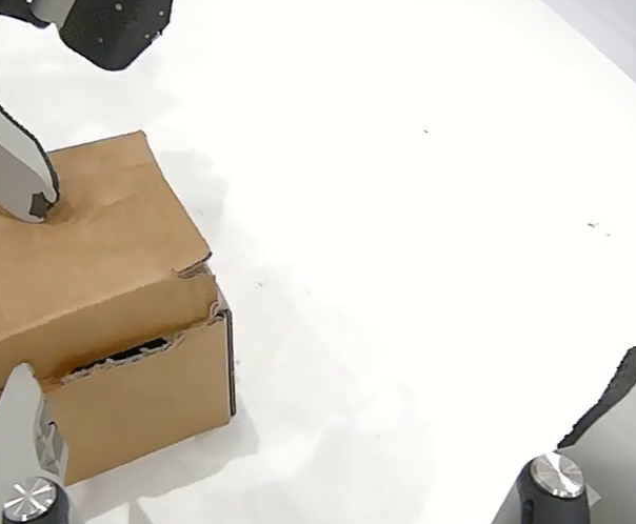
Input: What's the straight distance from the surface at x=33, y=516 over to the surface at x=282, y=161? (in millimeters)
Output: 243 millimeters.
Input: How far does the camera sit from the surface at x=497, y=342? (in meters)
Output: 0.238 meters.
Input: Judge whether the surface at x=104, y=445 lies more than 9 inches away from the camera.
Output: No.
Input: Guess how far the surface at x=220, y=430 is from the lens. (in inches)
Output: 7.8 inches.
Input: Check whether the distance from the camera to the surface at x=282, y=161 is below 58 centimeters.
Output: Yes.
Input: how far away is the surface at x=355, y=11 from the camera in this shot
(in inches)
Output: 15.9 inches.
